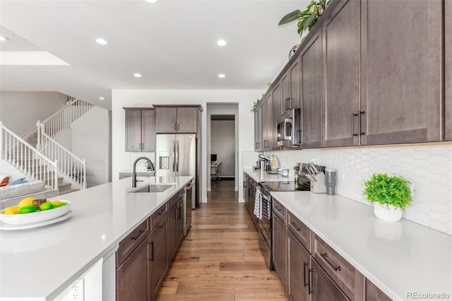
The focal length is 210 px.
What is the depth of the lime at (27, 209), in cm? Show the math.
Edge pixels: (19, 210), (36, 208)
Actual span ≈ 9.7 cm
Span in the image = √((36 − 19)² + (210 − 208)²) = 17 px
Distance = focal length × actual span / span in the image = 210 × 9.7 / 17 = 119.8 cm
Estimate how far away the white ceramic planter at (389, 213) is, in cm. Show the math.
Edge pixels: (373, 209), (402, 215)
Actual span ≈ 18.0 cm
Span in the image = √((402 − 373)² + (215 − 209)²) = 30 px
Distance = focal length × actual span / span in the image = 210 × 18.0 / 30 = 126.0 cm
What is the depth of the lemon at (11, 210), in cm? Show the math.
Edge pixels: (2, 211), (19, 209)
Actual span ≈ 9.3 cm
Span in the image = √((19 − 2)² + (211 − 209)²) = 17 px
Distance = focal length × actual span / span in the image = 210 × 9.3 / 17 = 114.9 cm
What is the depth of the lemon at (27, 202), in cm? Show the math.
Edge pixels: (18, 202), (35, 199)
Actual span ≈ 10.2 cm
Span in the image = √((35 − 18)² + (202 − 199)²) = 17 px
Distance = focal length × actual span / span in the image = 210 × 10.2 / 17 = 126.0 cm
